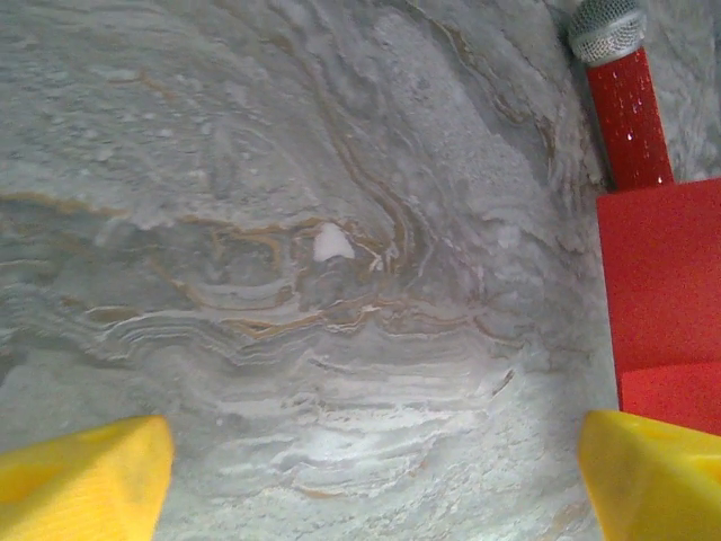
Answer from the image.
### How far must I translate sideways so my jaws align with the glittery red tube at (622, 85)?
right 7.2 inches

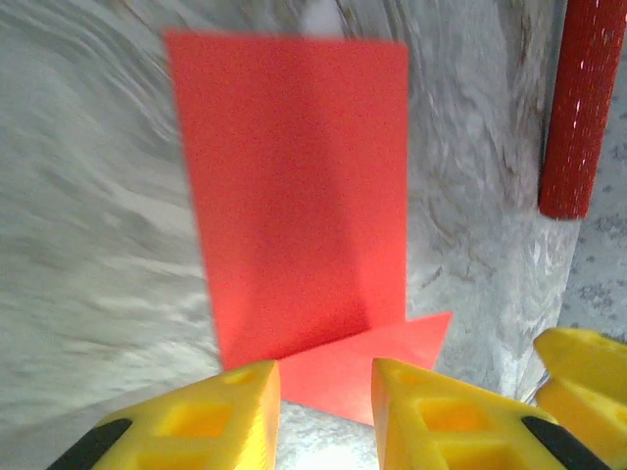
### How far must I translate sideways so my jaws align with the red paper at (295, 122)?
left 0.4 inches

